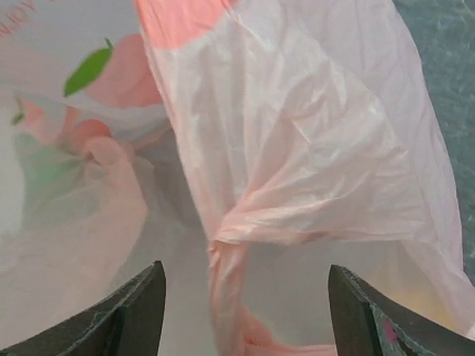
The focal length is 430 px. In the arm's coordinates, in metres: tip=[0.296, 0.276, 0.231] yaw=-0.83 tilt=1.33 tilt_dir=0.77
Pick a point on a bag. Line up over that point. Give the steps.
Bag: pixel (301, 162)
Spot straight below the gripper: (246, 277)
Error right in the image ≈ 0.021 m
Error up in the image ≈ 0.019 m
Image right, in the arm's axes = (cos(yaw), sin(yaw)) = (cos(-0.83), sin(-0.83)) = (0.675, -0.738)
Image up, in the arm's axes = (-sin(yaw), cos(yaw)) = (0.738, 0.675)
Move = error right · image right + error up · image up = 0.021 · (0.675, -0.738) + 0.019 · (0.738, 0.675) = (0.028, -0.003) m
New position = tip + move = (0.296, 0.276) + (0.028, -0.003) = (0.324, 0.273) m
Length of the move = √(0.028² + (-0.003)²) = 0.028 m
Lined up before moving (within 0.02 m)? 0.028 ≥ 0.02, so no
